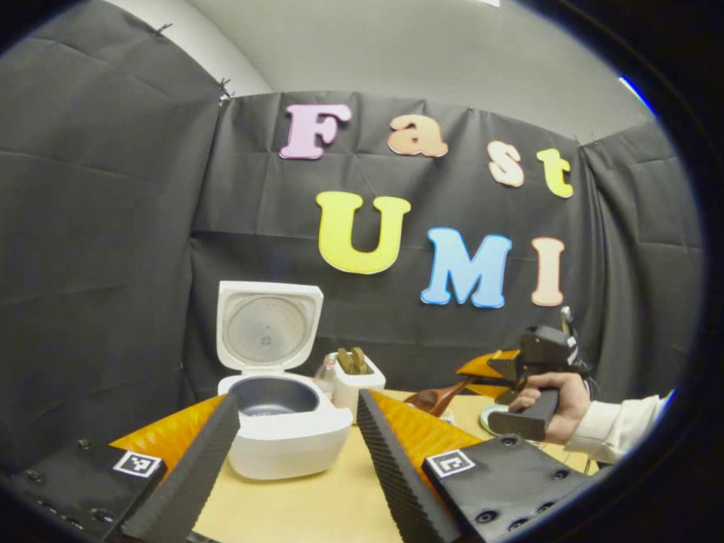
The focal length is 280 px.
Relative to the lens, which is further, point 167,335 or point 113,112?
point 167,335

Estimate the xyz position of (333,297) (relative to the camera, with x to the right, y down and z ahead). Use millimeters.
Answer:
(-108, 114, 1023)

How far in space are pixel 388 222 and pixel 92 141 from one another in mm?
1081

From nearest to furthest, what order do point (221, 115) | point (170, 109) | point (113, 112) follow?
1. point (113, 112)
2. point (170, 109)
3. point (221, 115)

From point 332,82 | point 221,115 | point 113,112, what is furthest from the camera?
point 332,82

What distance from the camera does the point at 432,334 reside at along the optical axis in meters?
1.02

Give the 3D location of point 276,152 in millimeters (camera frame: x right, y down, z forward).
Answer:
(-347, -602, 1048)

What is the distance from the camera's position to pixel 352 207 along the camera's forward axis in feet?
3.35

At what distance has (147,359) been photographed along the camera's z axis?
2.310ft

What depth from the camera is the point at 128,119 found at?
0.52m

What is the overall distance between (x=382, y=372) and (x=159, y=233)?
1.06 metres

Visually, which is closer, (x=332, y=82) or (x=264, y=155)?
(x=264, y=155)

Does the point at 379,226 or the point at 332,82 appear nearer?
the point at 379,226

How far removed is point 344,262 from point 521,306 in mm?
784

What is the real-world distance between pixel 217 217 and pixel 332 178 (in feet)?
1.70

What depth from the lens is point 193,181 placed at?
0.93 metres

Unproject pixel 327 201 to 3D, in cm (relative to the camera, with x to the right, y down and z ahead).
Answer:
(-12.8, -30.9, 102.2)

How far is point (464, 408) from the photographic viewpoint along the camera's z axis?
2.691 ft

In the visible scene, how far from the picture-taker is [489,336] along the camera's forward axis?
101.3cm

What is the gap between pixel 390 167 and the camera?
1.04 meters

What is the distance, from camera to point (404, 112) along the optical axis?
1.06 m

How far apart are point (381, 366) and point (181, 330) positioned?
0.83 m

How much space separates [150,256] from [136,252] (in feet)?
0.23
